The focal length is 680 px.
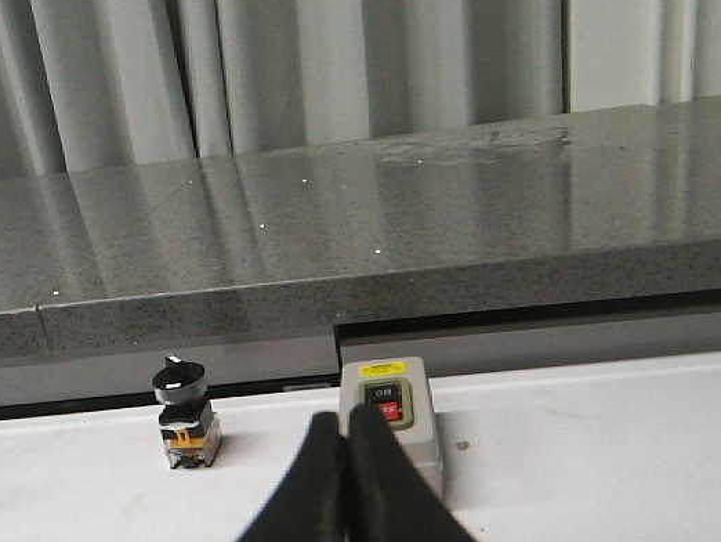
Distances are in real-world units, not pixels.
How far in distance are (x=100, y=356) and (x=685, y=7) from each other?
93.7 centimetres

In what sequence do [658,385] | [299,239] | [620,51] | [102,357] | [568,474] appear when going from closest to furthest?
[568,474] → [658,385] → [102,357] → [299,239] → [620,51]

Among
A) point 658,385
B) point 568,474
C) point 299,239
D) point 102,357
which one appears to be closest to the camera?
point 568,474

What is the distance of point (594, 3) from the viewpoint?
40.99 inches

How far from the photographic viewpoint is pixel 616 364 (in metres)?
0.53

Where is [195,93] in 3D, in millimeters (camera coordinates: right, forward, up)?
(-267, 1098, 287)

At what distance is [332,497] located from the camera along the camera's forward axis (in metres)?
0.08

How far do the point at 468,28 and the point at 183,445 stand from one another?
83.0cm

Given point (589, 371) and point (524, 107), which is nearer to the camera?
point (589, 371)

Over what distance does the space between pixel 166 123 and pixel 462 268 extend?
75.8 centimetres

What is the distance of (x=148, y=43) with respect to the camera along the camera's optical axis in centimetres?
105.9

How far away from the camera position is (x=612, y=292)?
19.91 inches

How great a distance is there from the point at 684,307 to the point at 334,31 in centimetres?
74.4

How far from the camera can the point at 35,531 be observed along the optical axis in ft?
1.39

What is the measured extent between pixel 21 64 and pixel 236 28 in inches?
13.98

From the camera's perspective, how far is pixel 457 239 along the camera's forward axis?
55.7 centimetres

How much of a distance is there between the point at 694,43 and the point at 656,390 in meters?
0.73

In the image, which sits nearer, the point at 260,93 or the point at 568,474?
the point at 568,474

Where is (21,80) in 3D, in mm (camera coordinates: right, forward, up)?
(-545, 1089, 305)

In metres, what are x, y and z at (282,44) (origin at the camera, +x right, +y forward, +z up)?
(-0.127, 1.108, 0.367)

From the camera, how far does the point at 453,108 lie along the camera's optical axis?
1.12 m

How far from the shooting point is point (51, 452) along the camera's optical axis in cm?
50.2

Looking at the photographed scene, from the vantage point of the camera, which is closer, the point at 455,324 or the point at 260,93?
the point at 455,324
